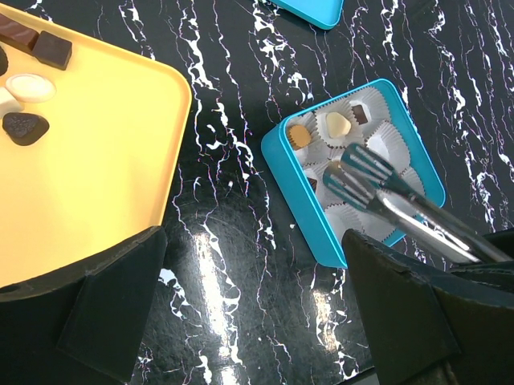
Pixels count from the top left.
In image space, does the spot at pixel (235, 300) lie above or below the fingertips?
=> below
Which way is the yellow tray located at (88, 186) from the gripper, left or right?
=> left
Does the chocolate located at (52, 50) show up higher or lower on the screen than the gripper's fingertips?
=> higher
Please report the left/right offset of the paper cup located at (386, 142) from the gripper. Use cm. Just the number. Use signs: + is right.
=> 17.3
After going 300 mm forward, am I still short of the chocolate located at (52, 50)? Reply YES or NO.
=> NO
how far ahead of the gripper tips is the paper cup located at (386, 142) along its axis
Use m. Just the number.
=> 0.244
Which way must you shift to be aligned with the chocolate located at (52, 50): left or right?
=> left
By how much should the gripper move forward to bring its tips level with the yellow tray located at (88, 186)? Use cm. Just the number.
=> 11.9
